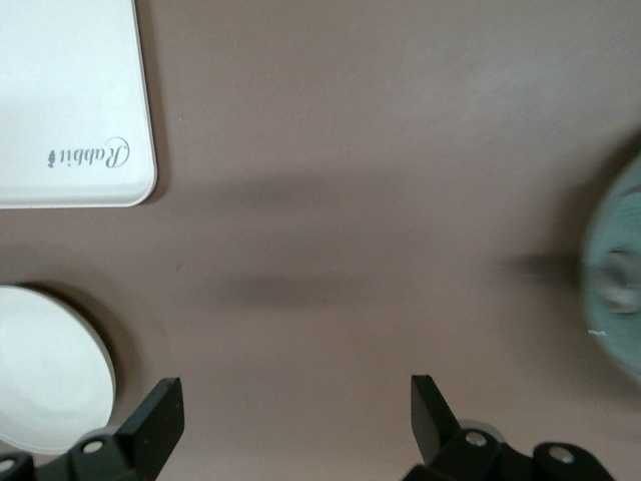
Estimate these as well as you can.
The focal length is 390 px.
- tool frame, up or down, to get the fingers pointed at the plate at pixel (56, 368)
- It's down.
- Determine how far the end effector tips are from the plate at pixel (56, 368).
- About 394 millimeters straight-line.
